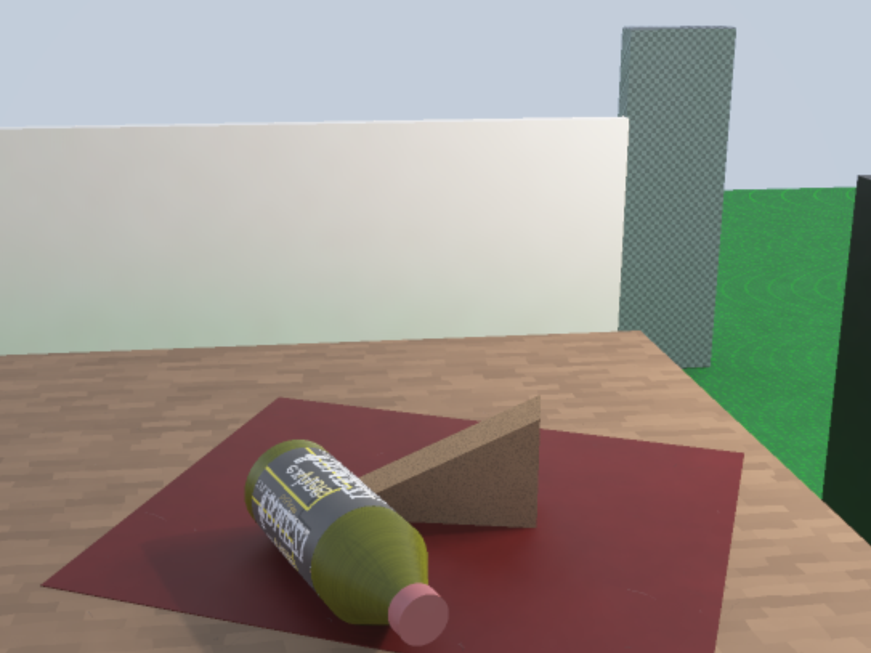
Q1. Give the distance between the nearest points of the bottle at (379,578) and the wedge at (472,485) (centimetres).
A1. 1

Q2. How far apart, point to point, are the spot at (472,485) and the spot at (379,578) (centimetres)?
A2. 17

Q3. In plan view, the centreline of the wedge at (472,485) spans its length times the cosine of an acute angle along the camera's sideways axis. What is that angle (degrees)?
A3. 5

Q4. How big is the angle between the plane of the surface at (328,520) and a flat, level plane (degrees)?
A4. 36

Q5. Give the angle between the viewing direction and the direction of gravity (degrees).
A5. 73

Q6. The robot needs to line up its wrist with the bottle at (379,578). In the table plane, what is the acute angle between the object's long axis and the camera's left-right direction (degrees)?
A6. 62

